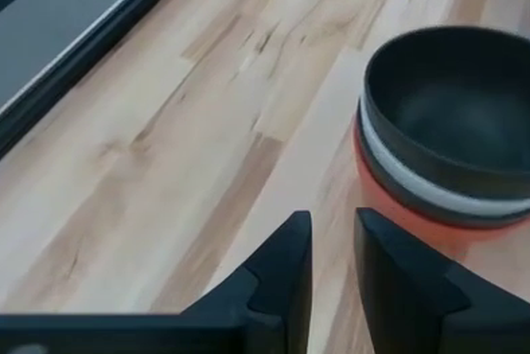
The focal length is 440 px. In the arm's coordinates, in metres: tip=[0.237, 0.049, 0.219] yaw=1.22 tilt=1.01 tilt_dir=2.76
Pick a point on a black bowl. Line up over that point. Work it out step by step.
Black bowl: at (484, 108)
Where the gripper would land: below the picture
Error right in the picture ≈ 0.148 m
Error up in the picture ≈ 0.182 m
Picture right, in the arm's axes = (cos(yaw), sin(yaw)) = (cos(1.22), sin(1.22)) = (0.344, 0.939)
Picture up, in the arm's axes = (-sin(yaw), cos(yaw)) = (-0.939, 0.344)
Move = error right × picture right + error up × picture up = 0.148 × (0.344, 0.939) + 0.182 × (-0.939, 0.344) = (-0.120, 0.202) m
Target = tip + move = (0.237, 0.049) + (-0.120, 0.202) = (0.117, 0.251) m
Distance to move = √((-0.120)² + 0.202²) = 0.235 m
Lined up before the move (within 0.02 m)? 0.235 ≥ 0.02, so no
